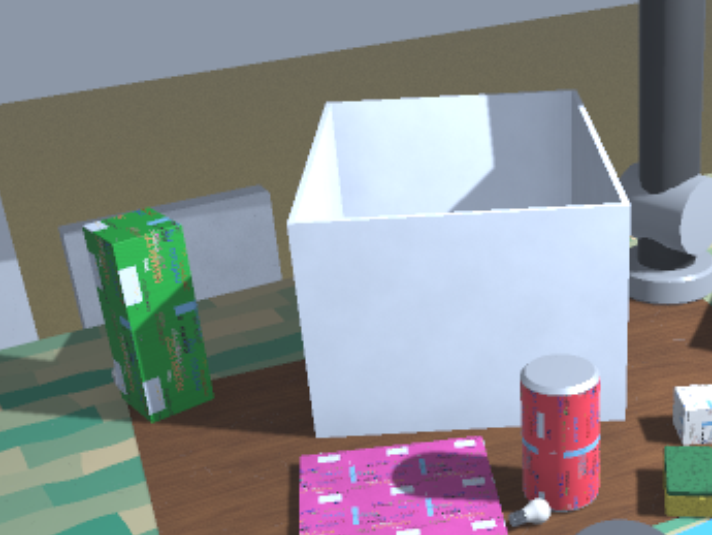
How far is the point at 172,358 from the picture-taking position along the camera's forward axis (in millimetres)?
1092

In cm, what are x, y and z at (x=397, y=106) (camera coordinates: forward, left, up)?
(131.2, -5.1, 19.1)

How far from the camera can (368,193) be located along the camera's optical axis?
135.8 centimetres

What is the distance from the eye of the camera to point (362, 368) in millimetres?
1009

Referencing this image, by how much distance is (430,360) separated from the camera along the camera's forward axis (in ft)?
3.285

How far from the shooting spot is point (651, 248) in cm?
123.8

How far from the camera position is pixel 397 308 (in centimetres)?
98.2

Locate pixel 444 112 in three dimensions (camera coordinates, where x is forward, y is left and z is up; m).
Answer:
(1.311, -0.108, 0.185)

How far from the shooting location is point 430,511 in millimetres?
897

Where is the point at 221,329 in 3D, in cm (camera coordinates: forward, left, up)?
(128.6, 15.5, -7.4)

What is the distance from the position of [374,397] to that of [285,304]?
13.30 inches

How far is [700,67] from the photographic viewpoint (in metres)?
1.152

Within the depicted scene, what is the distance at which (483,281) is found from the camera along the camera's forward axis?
96.6 cm
